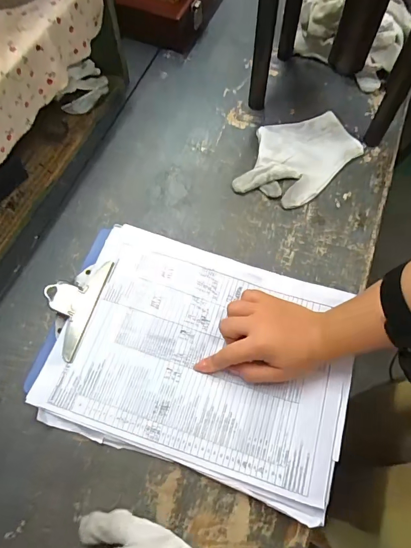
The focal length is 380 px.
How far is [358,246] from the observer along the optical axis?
1.556 feet

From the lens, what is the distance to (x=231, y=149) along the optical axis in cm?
54.4

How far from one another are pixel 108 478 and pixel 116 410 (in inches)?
2.55

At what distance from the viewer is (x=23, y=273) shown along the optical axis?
1.472 feet

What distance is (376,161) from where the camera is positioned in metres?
0.530

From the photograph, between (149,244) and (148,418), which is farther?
(149,244)

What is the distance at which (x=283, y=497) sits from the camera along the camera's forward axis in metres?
0.351

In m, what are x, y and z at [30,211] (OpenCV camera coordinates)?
(-0.221, -0.080, 0.477)

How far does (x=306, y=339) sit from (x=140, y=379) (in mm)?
178

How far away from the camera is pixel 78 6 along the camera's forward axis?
424 mm

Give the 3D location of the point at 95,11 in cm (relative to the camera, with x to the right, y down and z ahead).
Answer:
(-13.2, -31.4, 45.2)

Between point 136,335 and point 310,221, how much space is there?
26.1 cm

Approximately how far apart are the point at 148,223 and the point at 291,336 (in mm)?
235

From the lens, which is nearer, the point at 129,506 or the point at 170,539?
the point at 170,539

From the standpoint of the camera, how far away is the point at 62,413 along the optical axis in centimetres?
38.1

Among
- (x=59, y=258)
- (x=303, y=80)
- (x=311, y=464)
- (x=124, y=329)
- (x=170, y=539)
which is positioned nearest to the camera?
(x=170, y=539)

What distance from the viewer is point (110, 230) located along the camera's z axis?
46.8 cm

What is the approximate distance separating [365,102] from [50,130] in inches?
18.41

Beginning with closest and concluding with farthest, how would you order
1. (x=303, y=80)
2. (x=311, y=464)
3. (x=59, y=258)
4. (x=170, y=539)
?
(x=170, y=539) < (x=311, y=464) < (x=59, y=258) < (x=303, y=80)

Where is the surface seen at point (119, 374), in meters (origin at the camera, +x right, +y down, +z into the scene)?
(-0.091, 0.107, 0.400)

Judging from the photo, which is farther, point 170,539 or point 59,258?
point 59,258

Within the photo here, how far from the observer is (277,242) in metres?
0.477

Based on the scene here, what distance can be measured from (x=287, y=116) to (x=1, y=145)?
0.395m
